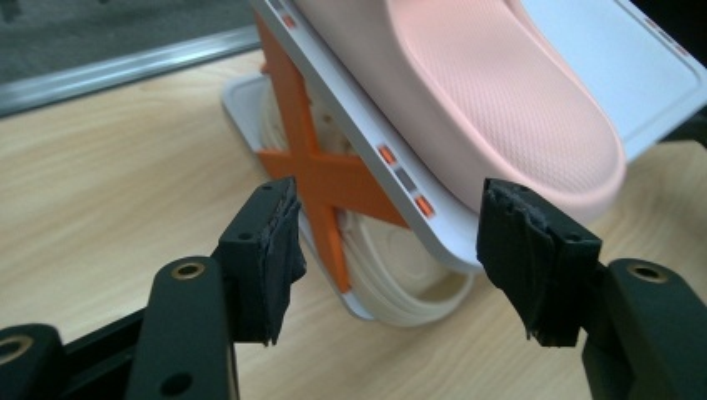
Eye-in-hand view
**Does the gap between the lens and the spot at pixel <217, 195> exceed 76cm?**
No

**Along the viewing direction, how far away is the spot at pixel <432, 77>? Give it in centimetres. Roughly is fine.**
15cm

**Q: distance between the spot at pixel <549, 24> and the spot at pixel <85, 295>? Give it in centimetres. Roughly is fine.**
36cm

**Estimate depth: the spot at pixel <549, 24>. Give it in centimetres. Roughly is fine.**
22cm

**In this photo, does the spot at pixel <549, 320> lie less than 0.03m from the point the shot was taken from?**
No

